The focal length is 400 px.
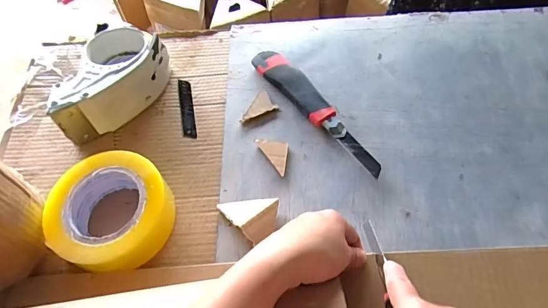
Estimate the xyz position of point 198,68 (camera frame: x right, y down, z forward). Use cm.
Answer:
(-10.4, -11.8, 55.2)

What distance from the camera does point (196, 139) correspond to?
0.496m

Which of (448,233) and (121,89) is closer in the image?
(448,233)

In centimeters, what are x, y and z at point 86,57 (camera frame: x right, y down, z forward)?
(-23.3, -12.0, 49.9)

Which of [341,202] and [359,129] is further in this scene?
[359,129]

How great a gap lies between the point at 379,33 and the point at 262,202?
30.1 centimetres

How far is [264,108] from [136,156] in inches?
6.44

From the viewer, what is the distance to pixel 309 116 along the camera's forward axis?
483 millimetres

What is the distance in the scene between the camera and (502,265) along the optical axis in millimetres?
369

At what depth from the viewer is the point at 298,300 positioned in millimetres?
306

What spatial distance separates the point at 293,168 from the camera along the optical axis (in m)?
0.463

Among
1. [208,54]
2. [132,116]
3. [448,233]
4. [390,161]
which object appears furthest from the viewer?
[208,54]

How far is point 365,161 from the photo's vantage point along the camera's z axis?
0.452 meters

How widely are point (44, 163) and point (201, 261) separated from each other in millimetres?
244

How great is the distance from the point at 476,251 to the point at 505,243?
0.060 meters

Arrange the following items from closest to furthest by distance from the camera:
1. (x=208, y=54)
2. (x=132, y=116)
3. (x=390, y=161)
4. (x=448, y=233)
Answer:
1. (x=448, y=233)
2. (x=390, y=161)
3. (x=132, y=116)
4. (x=208, y=54)

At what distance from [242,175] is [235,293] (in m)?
0.217

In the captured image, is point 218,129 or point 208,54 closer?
point 218,129

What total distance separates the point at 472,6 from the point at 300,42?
1.569ft

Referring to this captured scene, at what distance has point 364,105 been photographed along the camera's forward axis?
1.655 ft

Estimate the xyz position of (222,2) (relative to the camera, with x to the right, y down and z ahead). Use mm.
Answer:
(-156, -458, 1209)

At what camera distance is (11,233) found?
0.371 meters

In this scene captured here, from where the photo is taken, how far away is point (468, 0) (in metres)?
0.819
